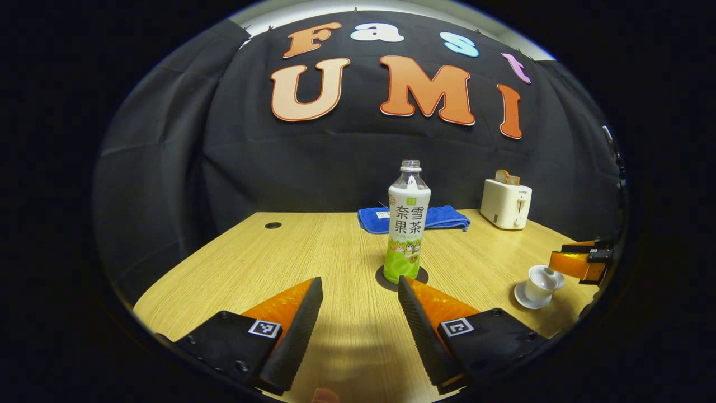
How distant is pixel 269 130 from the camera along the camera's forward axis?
2.043 feet

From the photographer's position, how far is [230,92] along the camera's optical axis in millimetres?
535

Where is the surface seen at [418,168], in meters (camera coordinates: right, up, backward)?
(0.089, 0.062, -0.251)

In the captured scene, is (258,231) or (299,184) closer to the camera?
(258,231)

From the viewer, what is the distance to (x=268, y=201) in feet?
2.376

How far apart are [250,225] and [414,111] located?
2.540ft

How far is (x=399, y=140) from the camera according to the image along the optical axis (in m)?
0.636

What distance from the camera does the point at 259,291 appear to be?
24.0 centimetres

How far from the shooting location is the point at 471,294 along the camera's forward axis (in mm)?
229

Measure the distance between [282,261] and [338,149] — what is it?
0.496 m

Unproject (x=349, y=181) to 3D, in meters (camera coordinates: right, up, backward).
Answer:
(-0.033, 0.106, -0.699)

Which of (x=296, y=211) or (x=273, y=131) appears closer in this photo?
(x=273, y=131)

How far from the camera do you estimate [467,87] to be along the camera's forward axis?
1.666 feet

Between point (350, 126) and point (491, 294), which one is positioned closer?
point (491, 294)

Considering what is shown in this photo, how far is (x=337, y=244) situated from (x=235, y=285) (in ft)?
0.892

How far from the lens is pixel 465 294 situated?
0.765 ft

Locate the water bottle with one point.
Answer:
(408, 223)

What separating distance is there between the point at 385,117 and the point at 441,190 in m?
0.413
